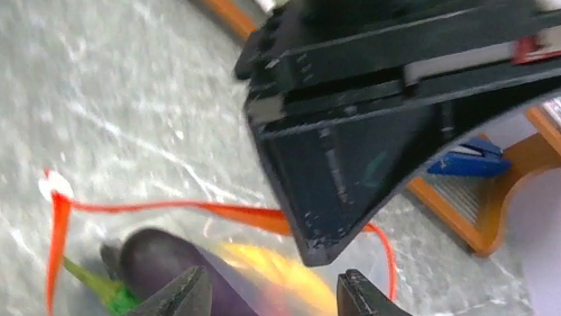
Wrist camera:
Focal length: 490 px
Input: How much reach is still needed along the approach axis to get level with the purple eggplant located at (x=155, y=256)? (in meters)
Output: approx. 0.07 m
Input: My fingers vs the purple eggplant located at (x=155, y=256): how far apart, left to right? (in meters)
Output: left 0.07 m
